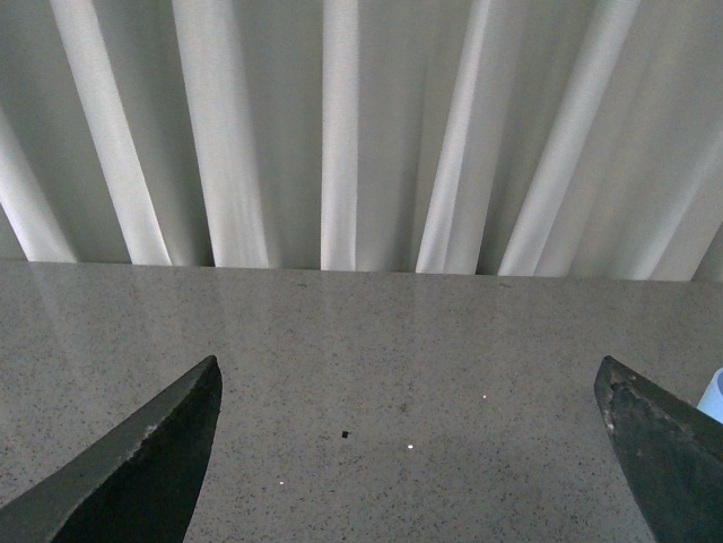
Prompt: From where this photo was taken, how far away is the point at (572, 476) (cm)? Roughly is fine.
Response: Close to 38 centimetres.

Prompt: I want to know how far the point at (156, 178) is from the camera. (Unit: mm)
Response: I'd estimate 573 millimetres.

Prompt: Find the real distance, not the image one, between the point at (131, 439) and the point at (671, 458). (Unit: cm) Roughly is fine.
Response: About 9 centimetres apart.

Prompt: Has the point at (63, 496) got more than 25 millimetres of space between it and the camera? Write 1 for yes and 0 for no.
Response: 1

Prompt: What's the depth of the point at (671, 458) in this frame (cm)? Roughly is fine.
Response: Roughly 8 centimetres.

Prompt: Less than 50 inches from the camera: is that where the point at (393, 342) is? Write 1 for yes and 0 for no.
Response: 1

